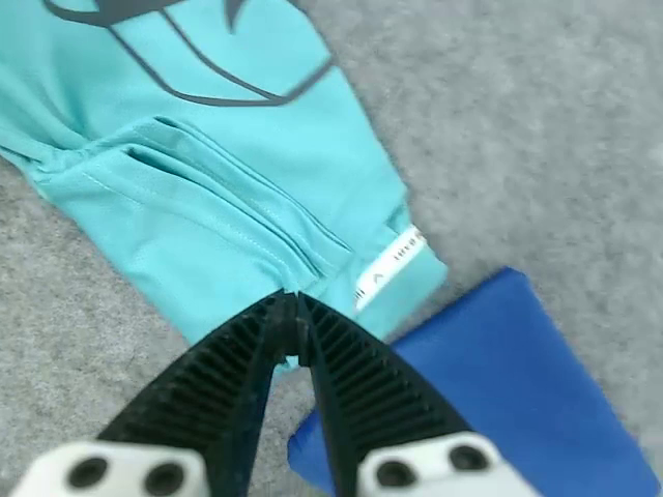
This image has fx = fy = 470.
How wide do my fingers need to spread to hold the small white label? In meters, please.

roughly 0.011 metres

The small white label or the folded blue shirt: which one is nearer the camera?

Pretty sure it's the small white label.

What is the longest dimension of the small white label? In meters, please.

About 0.042 metres, I think.

